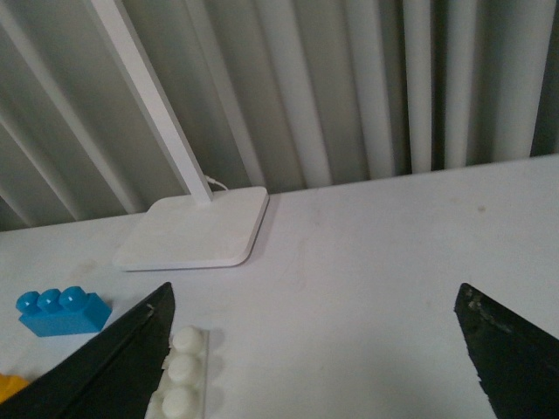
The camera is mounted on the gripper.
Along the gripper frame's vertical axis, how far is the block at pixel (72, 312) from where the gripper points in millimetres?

223 mm down

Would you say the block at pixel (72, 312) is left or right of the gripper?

left

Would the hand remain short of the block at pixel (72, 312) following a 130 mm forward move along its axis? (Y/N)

Y

